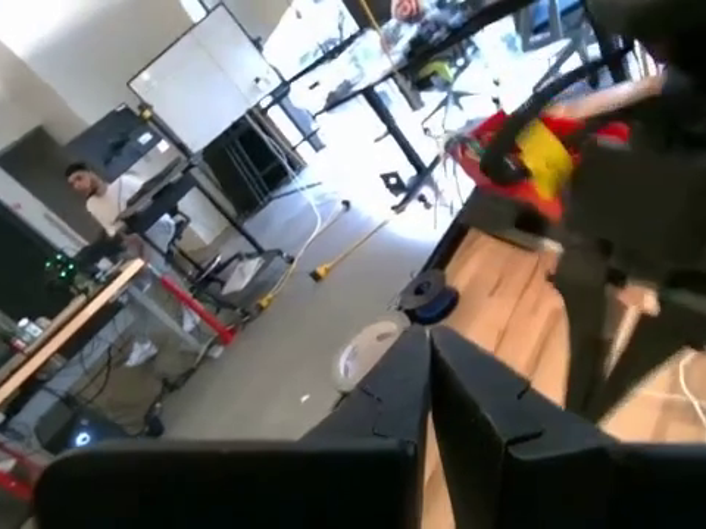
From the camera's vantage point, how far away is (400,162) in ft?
11.44

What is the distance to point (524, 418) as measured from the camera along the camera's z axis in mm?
61

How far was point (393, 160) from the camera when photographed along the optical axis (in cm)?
361.1

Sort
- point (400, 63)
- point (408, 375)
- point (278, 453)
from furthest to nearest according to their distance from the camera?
1. point (400, 63)
2. point (408, 375)
3. point (278, 453)

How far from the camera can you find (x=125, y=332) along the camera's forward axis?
11.012ft

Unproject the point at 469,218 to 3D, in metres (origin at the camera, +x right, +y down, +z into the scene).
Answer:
(0.061, -0.024, 0.247)

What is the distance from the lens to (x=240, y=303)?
3.41 m

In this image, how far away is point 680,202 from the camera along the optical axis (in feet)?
0.52

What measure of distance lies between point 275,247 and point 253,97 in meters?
1.23

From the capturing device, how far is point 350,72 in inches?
105.38

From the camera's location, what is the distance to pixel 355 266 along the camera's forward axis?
292.2 centimetres

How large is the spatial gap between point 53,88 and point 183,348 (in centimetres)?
244.7

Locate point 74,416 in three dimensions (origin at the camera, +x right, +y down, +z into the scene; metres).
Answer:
(-1.428, 0.783, 2.494)

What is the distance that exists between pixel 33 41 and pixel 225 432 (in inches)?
139.82

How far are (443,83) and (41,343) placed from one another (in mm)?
2980

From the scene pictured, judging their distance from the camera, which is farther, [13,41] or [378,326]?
[13,41]

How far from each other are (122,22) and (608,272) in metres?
4.86

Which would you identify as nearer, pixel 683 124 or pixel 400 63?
pixel 683 124

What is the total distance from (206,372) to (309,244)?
3.922 ft

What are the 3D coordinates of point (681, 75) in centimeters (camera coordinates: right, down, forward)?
(12.7, -7.3, 17.6)

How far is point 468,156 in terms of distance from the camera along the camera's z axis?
0.64m

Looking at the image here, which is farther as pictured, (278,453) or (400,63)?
(400,63)

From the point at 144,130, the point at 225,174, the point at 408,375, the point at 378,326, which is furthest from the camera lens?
the point at 225,174
